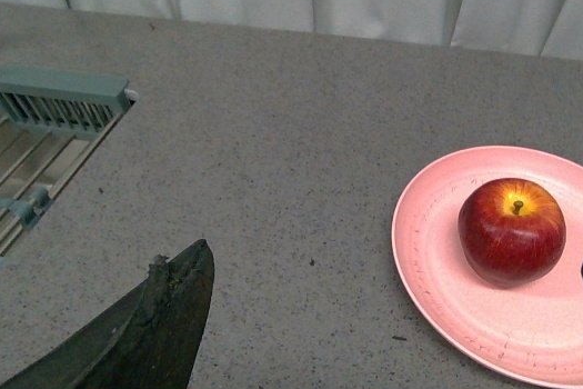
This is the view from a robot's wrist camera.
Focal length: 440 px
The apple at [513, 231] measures 3.0 inches across.
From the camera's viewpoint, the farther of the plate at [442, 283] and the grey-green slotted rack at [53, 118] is the grey-green slotted rack.
